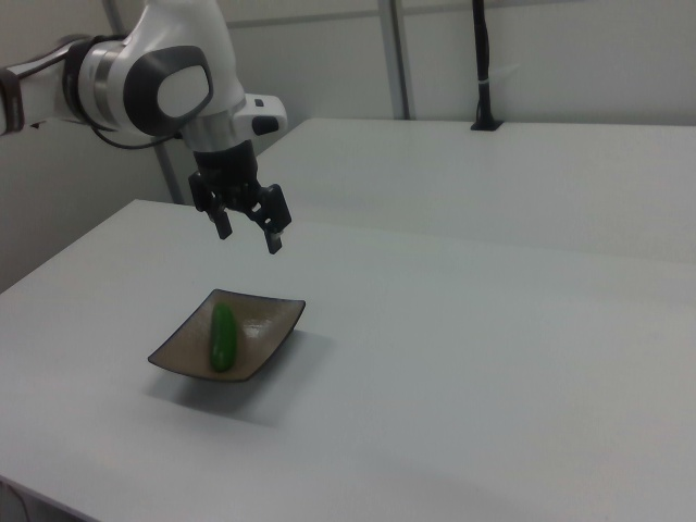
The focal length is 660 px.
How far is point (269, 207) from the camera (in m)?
0.844
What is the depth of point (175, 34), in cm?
69.7
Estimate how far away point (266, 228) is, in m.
0.874
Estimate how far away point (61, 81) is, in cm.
71.1
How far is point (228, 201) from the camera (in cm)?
88.5
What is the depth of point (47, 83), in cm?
70.4
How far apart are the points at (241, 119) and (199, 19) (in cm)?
12.4
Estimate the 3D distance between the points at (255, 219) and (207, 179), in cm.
8.0
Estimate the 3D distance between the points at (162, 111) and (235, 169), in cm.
15.5
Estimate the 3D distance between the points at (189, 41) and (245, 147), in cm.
15.3
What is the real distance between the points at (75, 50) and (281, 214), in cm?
30.9
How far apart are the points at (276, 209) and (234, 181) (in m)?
0.065
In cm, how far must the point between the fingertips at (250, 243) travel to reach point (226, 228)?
4.5
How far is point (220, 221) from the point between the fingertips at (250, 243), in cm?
5.3
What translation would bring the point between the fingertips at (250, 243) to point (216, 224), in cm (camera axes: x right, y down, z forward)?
-4.7, -2.6, -0.2
